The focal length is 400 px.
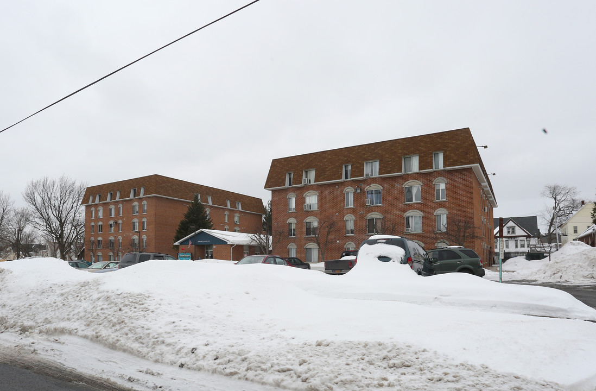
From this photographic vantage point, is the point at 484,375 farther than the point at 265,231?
No

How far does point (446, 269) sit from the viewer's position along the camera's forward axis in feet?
64.7

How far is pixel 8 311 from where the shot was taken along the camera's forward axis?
30.1ft

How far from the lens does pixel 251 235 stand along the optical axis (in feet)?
164

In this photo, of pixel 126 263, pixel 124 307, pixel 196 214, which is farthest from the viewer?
pixel 196 214

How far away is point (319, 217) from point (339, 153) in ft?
21.9

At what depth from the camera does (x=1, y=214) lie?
6250 cm

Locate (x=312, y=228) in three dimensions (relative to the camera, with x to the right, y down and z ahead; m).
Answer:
(1.48, 3.30, 39.69)

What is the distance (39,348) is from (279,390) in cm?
484

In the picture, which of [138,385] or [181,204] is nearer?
[138,385]

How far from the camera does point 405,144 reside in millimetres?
36812

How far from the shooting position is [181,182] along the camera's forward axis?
203ft

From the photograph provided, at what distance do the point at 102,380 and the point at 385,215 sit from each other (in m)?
33.3

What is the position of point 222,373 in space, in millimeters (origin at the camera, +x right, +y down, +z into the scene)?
(-972, 2283, 5152)

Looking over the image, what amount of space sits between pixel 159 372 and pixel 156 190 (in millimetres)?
54004

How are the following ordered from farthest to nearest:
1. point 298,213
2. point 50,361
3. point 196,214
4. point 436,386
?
point 196,214 → point 298,213 → point 50,361 → point 436,386

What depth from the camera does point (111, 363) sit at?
5.89 meters

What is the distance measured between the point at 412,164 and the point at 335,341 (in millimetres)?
32459

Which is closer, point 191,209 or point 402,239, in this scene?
point 402,239

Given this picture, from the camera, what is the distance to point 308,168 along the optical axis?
41.1 meters

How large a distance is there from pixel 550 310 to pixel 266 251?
36.8 meters

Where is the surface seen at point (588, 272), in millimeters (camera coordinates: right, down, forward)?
(16338, 4325, 22594)

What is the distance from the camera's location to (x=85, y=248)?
208ft
